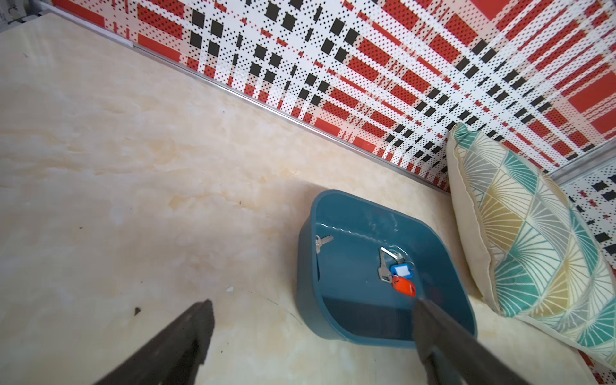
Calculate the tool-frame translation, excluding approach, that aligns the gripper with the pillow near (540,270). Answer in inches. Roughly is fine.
right 14, then down 6
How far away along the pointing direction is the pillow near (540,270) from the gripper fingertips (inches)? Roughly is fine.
7
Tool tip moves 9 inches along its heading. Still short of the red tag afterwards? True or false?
False.
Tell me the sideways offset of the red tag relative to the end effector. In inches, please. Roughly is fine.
right 6
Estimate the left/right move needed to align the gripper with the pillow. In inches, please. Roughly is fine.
right 14
